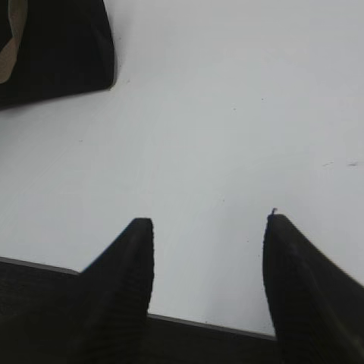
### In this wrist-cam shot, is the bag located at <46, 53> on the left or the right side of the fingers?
left

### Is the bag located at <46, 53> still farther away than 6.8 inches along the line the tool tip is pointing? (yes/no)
yes

